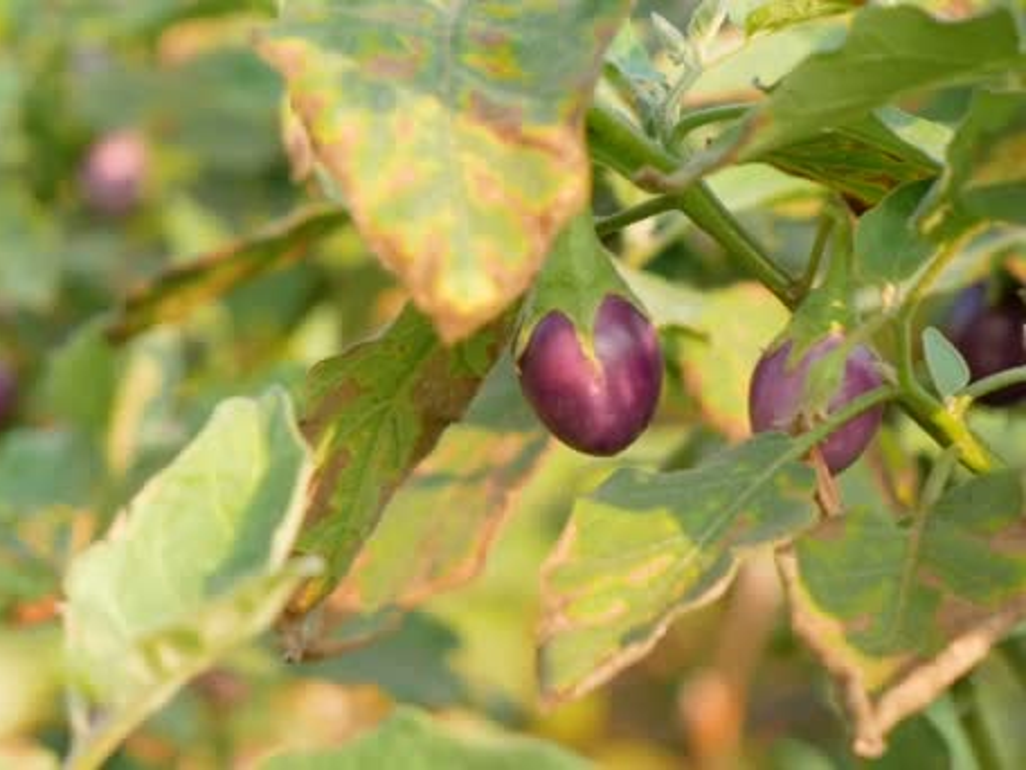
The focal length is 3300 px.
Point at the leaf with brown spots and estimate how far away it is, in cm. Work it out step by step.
Location: (379, 431)
Endpoints: (291, 613), (435, 332)
Size in the image = sqrt((435 - 291)**2 + (613 - 332)**2) = 316 px
True size ~ 10.5 cm
Distance from the camera = focal length * true size / size in the image = 3300 * 10.5 / 316 = 109.7 cm
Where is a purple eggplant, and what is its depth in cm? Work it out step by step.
Location: (595, 379)
Endpoints: (577, 449), (615, 296)
Size in the image = sqrt((615 - 577)**2 + (449 - 296)**2) = 158 px
True size ~ 5.1 cm
Distance from the camera = focal length * true size / size in the image = 3300 * 5.1 / 158 = 106.5 cm
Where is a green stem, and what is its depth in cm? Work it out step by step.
Location: (689, 201)
Endpoints: (590, 111), (799, 298)
Size in the image = sqrt((799 - 590)**2 + (298 - 111)**2) = 280 px
True size ~ 9.0 cm
Distance from the camera = focal length * true size / size in the image = 3300 * 9.0 / 280 = 106.1 cm
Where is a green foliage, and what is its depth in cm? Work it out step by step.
Location: (660, 554)
Endpoints: (538, 651), (797, 449)
Size in the image = sqrt((797 - 538)**2 + (651 - 449)**2) = 328 px
True size ~ 10.2 cm
Distance from the camera = focal length * true size / size in the image = 3300 * 10.2 / 328 = 102.6 cm
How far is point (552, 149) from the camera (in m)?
0.941
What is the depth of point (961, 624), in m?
0.997
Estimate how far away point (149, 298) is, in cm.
134.6
